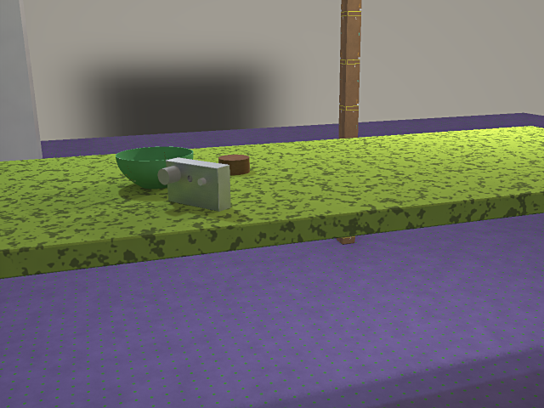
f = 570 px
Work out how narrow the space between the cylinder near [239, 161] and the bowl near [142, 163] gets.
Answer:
Approx. 5.8 cm
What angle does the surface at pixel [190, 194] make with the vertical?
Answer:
Approx. 0 degrees
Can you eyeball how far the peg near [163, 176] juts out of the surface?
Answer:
Approx. 2.0 cm
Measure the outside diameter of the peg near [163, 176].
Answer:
Approx. 2.0 cm
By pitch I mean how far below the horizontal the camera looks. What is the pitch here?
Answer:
Approx. 16 degrees
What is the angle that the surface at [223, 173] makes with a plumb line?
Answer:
Approx. 0 degrees
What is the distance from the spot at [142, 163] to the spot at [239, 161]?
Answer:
Approx. 16.8 cm
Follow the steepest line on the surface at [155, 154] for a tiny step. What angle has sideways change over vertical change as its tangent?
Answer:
Approx. 14 degrees
